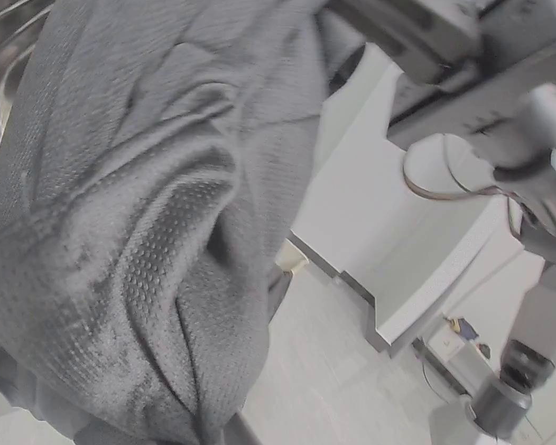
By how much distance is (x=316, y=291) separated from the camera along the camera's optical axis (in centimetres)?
193.3

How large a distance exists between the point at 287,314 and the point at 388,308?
3.050ft

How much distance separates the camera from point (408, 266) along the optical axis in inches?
84.40

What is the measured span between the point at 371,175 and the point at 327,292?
1091 mm

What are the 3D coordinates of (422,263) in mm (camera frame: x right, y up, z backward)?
(1024, -266, -1894)

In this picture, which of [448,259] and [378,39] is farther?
[448,259]

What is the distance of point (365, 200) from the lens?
98.05 inches

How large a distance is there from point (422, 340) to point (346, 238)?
1.11m

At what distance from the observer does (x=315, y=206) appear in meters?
2.54

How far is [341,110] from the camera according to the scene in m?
2.01

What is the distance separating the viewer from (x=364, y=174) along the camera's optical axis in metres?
2.45

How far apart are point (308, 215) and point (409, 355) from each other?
147.9cm

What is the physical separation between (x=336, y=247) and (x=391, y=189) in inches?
27.84

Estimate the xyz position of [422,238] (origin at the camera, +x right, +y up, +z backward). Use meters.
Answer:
(1.193, -0.111, -2.234)

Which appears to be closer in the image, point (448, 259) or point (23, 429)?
point (23, 429)

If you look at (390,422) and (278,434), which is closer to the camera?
(278,434)

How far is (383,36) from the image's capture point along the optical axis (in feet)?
0.38

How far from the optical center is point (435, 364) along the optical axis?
213.7 cm

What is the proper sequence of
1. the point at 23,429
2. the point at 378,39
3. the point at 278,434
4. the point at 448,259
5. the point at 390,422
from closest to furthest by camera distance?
the point at 378,39 < the point at 23,429 < the point at 278,434 < the point at 390,422 < the point at 448,259

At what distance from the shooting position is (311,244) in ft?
8.53

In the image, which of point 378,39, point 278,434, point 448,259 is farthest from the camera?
point 448,259

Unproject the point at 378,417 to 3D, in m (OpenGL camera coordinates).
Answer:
(0.491, -0.822, -1.048)

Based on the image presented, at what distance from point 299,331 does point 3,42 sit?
137.6 cm
